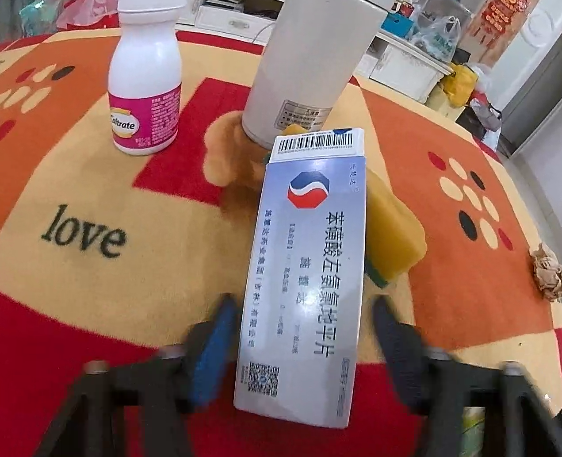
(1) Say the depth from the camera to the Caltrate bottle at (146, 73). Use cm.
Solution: Roughly 12.2 cm
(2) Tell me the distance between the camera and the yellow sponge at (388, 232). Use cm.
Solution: Roughly 11.9 cm
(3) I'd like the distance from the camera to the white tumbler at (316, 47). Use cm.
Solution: Roughly 13.7 cm
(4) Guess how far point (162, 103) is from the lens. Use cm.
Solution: Roughly 14.0 cm
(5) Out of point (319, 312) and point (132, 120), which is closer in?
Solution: Point (319, 312)
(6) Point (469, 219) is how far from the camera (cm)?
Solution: Roughly 22.6 cm
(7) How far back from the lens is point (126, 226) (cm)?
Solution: Roughly 13.0 cm
